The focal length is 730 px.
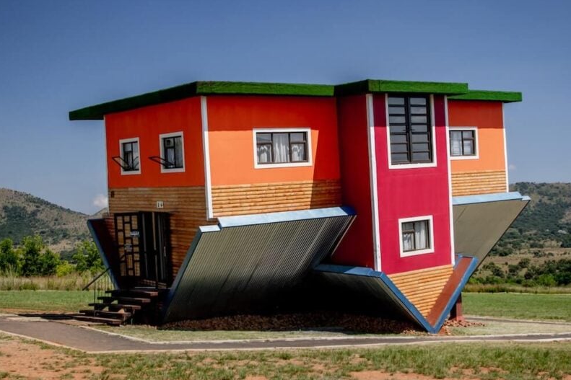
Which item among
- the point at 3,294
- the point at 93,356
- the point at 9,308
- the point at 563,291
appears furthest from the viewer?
the point at 563,291

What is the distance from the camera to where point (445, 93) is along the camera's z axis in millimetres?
21841

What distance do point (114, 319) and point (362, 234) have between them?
727 cm

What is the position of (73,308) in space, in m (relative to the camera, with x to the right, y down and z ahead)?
(-6.91, 3.88, 23.92)

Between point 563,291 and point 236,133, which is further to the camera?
point 563,291

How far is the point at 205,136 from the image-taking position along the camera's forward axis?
1862 cm

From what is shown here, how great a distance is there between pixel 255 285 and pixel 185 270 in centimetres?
263

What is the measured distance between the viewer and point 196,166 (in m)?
19.1

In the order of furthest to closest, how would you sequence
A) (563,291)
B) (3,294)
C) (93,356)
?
(563,291), (3,294), (93,356)

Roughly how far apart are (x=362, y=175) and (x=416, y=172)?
72.0 inches

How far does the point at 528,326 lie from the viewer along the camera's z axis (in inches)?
933

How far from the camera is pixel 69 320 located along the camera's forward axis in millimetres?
20168

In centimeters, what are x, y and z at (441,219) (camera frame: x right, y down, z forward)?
(480, 91, 2242)

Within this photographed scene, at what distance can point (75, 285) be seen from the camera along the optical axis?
34327 mm

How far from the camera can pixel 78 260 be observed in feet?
174

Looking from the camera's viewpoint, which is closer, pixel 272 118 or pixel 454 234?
pixel 272 118

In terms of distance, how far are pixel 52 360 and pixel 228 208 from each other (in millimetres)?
6651

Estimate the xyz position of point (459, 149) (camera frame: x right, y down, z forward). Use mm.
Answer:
(6005, -1396, 25140)

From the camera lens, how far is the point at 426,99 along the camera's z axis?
21741mm

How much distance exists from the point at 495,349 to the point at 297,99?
28.2ft

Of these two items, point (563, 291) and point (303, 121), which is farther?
point (563, 291)

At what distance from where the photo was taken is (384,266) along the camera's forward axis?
20779 millimetres

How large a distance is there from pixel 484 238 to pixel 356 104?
29.6ft
